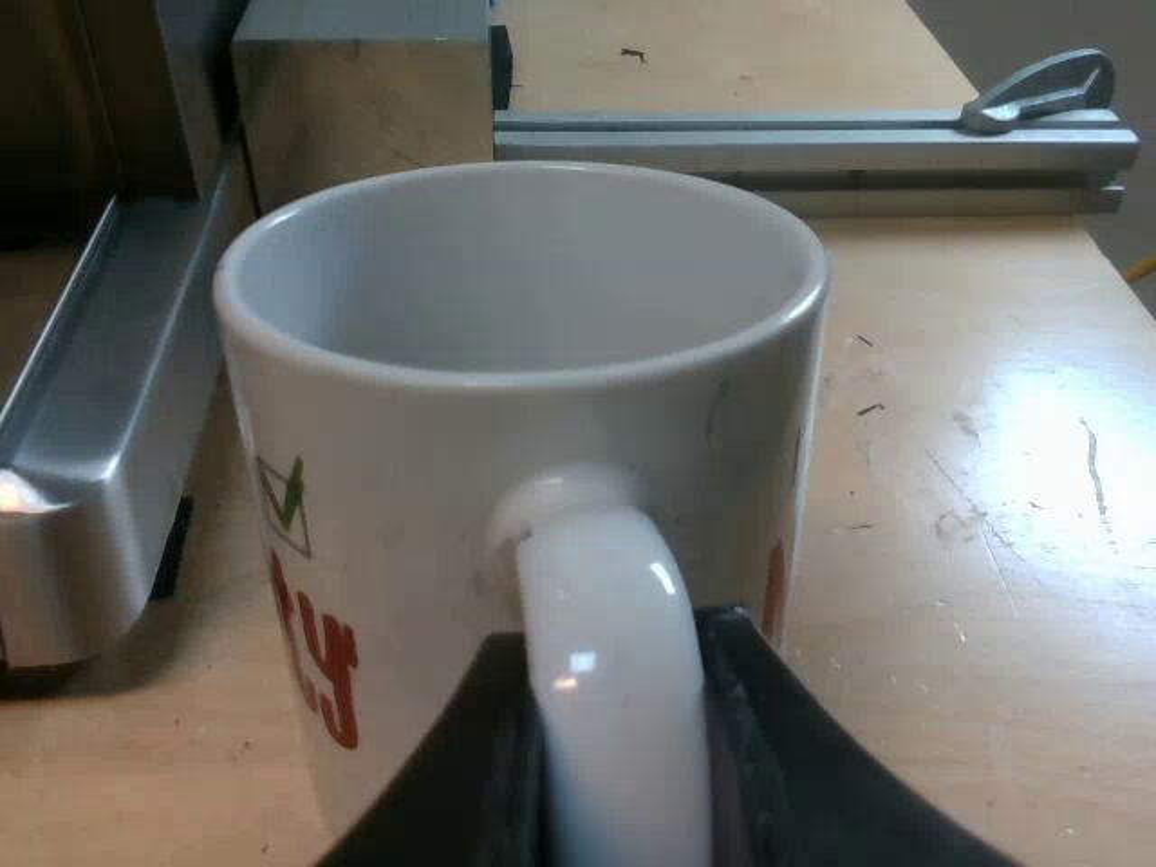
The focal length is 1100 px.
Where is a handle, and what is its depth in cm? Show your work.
Location: (611, 642)
Edges: (532, 686), (699, 657)
Size in pixels = √((699 − 532)² + (686 − 657)²) = 169 px
True size ≈ 1.5 cm
Depth = focal length × true size / size in pixels = 1100 × 1.5 / 169 = 9.8 cm
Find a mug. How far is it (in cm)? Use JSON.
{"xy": [524, 380], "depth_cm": 11.3}
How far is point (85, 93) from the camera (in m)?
0.290
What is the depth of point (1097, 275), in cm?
39.3
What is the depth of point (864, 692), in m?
0.251
